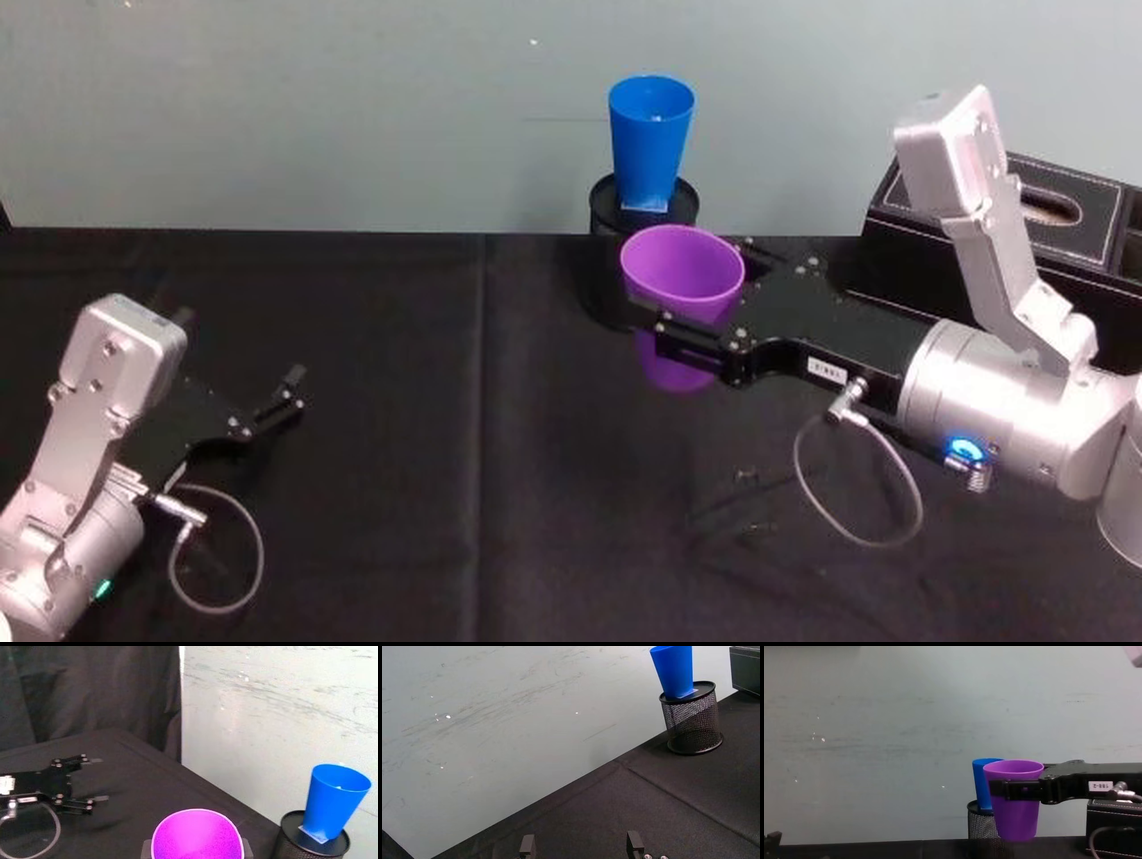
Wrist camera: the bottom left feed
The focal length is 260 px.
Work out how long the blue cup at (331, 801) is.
Looks like 3.9 inches.
